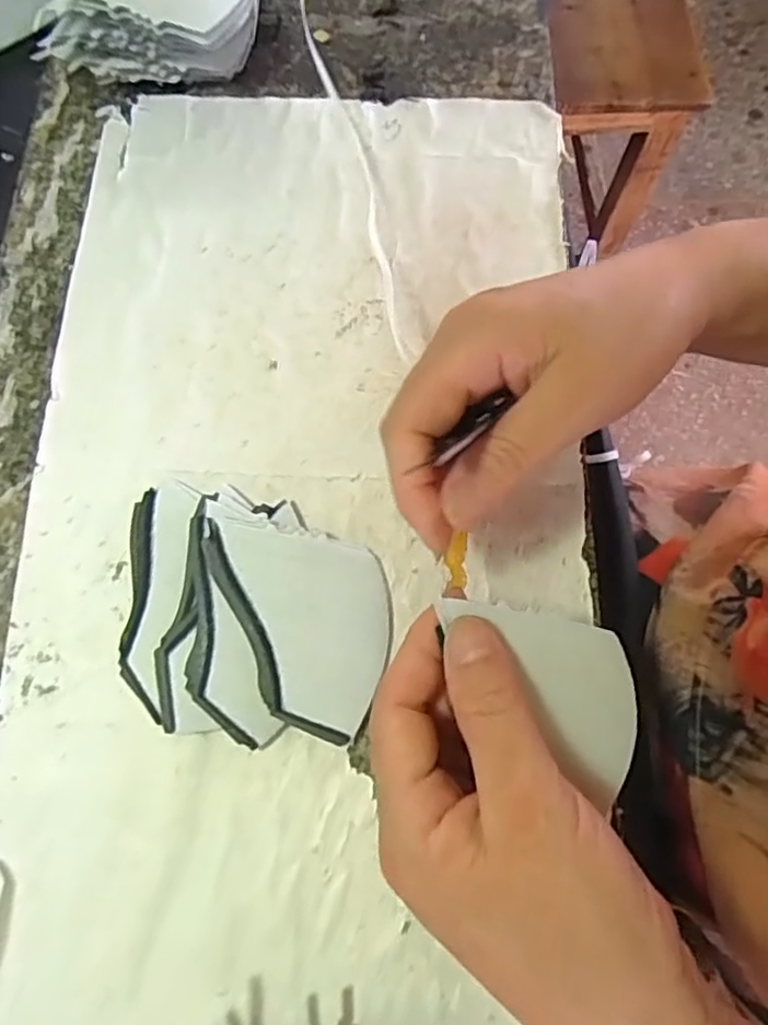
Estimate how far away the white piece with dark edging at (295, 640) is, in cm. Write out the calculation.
Endpoints: (301, 530), (301, 730)
Physical size ≈ 8.3 cm
Size in pixels = 730 - 530 = 200 px
Focal length ≈ 670 px
Distance from the camera = focal length · physical size / size in pixels = 670 · 8.3 / 200 = 27.8 cm
